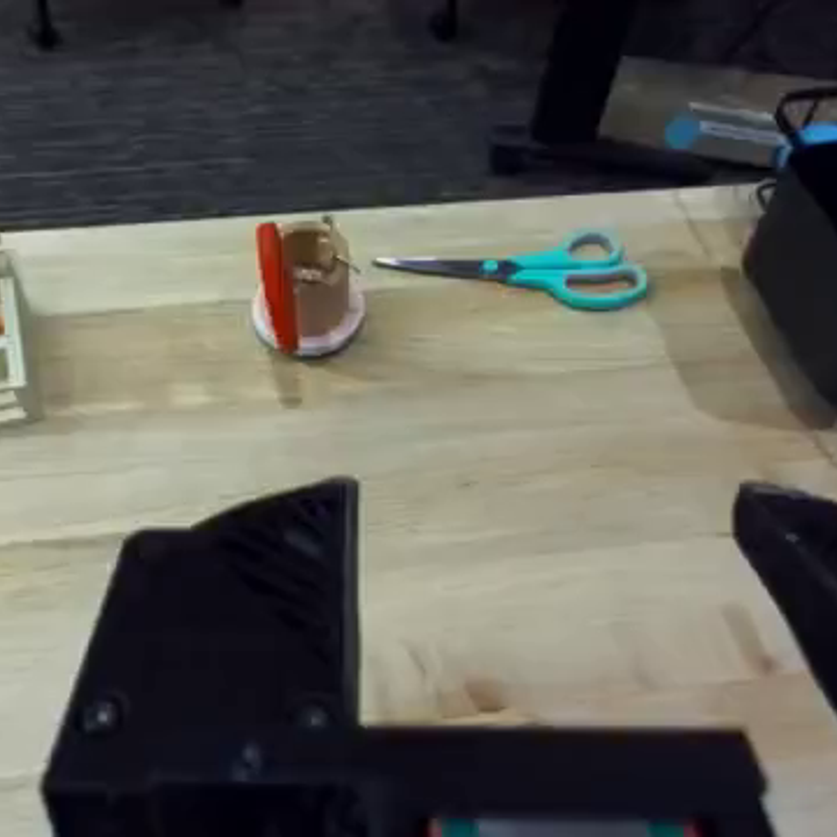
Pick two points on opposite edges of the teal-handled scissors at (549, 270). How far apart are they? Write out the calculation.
True span: about 18.2 cm
Opposite edges: (405, 270), (642, 270)
Span in pixels = 642 - 405 = 237 px
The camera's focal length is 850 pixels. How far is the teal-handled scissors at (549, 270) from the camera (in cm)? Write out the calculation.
Distance from the camera = focal length * true span / span in pixels = 850 * 18.2 / 237 = 65.3 cm
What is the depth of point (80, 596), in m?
0.505
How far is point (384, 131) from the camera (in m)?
2.070
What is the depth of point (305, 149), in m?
2.023
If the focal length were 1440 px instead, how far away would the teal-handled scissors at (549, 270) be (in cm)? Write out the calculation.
Distance from the camera = focal length * true span / span in pixels = 1440 * 18.2 / 237 = 110.6 cm
